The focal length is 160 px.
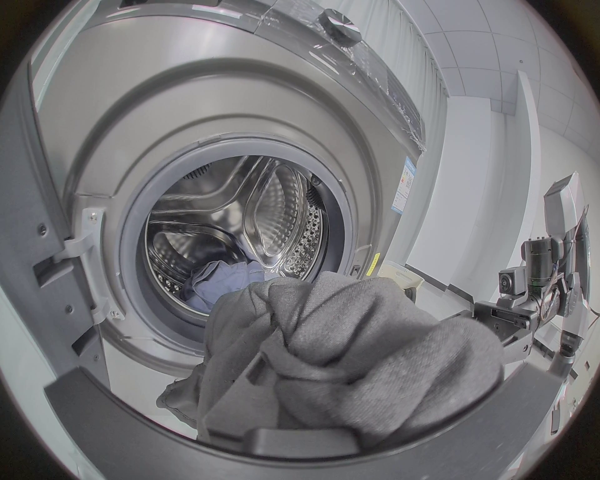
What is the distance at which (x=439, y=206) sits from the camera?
1.754 meters

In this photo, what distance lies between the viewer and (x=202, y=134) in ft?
0.370

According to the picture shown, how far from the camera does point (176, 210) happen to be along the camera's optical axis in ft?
1.124

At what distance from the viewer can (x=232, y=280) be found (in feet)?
1.160

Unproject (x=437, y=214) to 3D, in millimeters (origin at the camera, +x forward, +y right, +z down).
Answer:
(1779, 1864, -333)

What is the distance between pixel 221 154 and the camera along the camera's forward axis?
0.123 metres

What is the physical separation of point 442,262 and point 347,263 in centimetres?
232.2

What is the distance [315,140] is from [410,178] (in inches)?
9.70

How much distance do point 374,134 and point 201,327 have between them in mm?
412

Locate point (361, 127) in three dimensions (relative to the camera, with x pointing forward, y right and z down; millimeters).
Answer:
(178, 81, -147)

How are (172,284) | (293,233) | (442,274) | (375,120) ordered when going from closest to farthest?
(375,120)
(172,284)
(293,233)
(442,274)

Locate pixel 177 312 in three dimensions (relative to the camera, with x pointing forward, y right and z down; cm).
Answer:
(20.7, -19.4, 11.6)

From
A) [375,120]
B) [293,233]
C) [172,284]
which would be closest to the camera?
[375,120]

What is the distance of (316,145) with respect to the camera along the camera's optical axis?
0.565 ft

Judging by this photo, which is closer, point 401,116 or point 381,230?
point 401,116

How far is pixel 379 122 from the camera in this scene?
189 millimetres

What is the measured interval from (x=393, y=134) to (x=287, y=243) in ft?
1.494

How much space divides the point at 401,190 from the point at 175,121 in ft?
1.175

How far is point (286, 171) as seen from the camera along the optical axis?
474 millimetres

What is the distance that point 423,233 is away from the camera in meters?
1.943

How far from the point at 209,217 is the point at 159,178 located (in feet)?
1.012

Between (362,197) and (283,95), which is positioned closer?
(283,95)

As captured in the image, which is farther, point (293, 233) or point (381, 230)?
point (293, 233)
